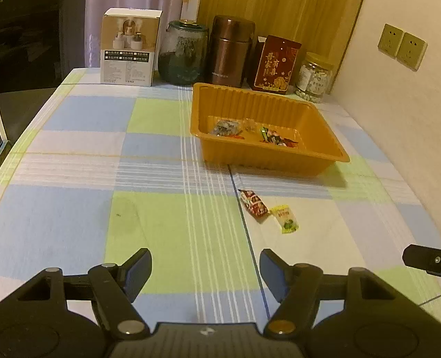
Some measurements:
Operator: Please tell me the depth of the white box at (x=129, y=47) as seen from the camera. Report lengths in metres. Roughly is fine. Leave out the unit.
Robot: 0.51
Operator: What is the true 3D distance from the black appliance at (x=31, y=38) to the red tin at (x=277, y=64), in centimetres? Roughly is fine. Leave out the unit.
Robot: 77
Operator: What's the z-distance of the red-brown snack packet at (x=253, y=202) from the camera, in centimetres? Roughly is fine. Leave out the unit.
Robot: 35
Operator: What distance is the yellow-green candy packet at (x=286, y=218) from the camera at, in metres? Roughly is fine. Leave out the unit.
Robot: 0.34
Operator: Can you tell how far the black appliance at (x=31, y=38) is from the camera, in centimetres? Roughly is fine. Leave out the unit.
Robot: 56
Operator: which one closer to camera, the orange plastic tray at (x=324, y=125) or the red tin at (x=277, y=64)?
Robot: orange plastic tray
